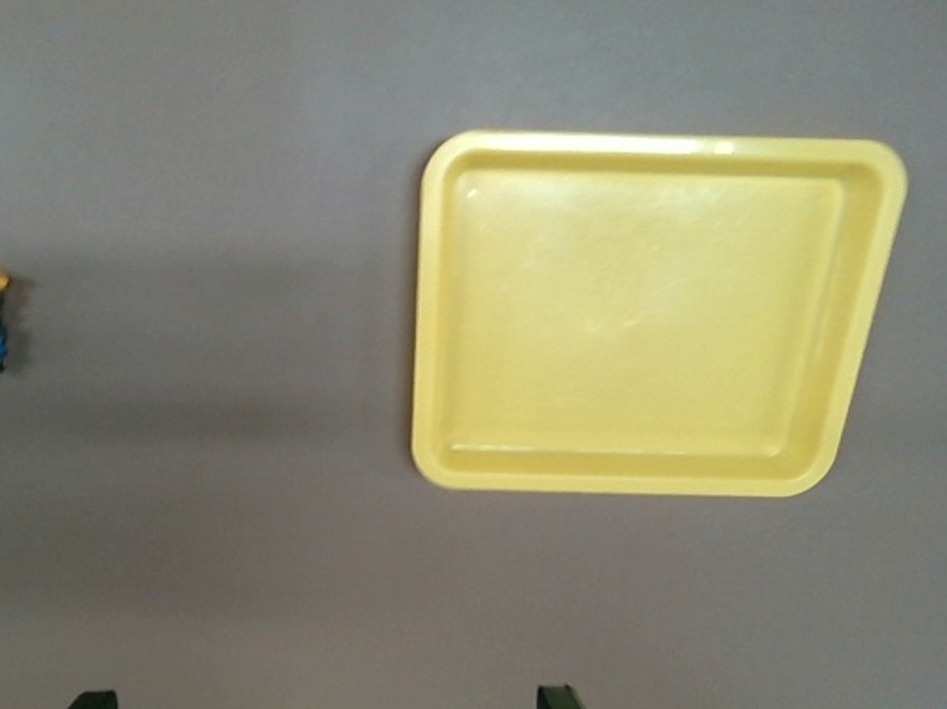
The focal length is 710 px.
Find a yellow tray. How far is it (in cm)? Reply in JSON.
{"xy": [647, 306], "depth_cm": 53.6}
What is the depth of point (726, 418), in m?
0.567
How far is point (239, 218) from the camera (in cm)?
52.2
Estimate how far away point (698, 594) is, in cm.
62.2
